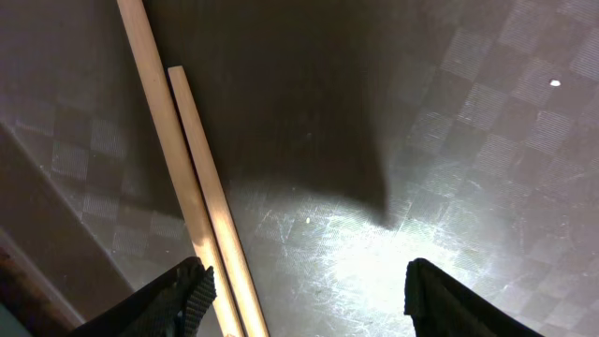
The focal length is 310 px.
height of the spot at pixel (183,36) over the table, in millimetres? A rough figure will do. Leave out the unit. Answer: 0
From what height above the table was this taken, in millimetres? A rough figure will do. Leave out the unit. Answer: 98
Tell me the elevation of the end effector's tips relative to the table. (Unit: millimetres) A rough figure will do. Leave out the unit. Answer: 19
